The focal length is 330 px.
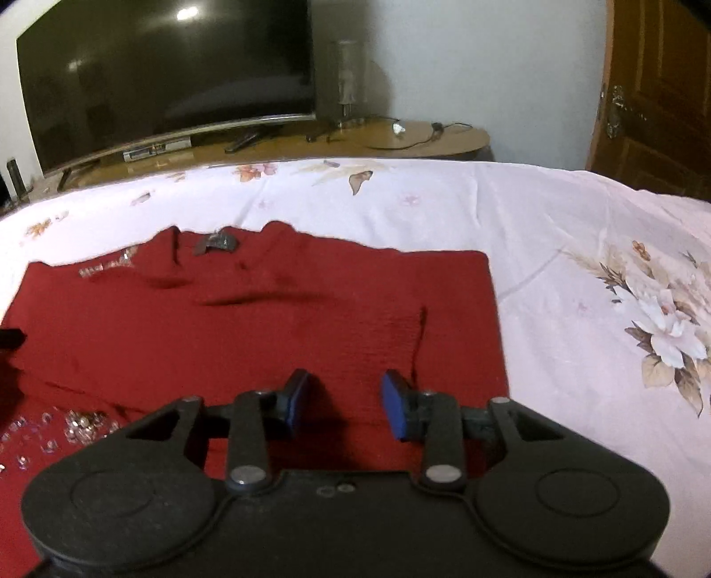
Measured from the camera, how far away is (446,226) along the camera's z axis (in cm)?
29.5

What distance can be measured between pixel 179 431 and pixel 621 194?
0.602 meters

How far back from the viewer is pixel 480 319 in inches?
7.19

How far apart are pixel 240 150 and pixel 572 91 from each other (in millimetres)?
1128

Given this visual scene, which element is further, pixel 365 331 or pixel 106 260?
pixel 106 260

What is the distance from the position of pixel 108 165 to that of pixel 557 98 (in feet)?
5.356

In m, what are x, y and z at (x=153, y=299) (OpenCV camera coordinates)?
(-0.131, -0.001, 0.197)

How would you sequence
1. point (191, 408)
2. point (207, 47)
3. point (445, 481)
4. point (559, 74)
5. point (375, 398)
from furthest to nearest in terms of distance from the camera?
point (559, 74), point (207, 47), point (375, 398), point (191, 408), point (445, 481)

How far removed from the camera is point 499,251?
0.866ft

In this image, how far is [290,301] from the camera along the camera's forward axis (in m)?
0.189

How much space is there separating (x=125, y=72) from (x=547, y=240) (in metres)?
1.135

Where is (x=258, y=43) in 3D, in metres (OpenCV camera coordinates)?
(-0.224, -0.651, 0.631)

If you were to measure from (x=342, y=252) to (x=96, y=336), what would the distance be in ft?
0.607

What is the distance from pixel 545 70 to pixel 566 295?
1.074m

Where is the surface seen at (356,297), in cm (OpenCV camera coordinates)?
(0.5, -0.2, 19.1)

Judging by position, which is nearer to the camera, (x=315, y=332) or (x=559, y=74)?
(x=315, y=332)

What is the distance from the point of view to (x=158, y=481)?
0.159ft

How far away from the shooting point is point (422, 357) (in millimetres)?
163

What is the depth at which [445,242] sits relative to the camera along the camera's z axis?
0.275 meters

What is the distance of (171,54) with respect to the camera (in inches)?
24.92

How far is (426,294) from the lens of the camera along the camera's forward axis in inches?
7.57

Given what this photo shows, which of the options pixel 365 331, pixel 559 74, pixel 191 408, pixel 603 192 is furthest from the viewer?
pixel 559 74

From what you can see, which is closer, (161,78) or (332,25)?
(161,78)
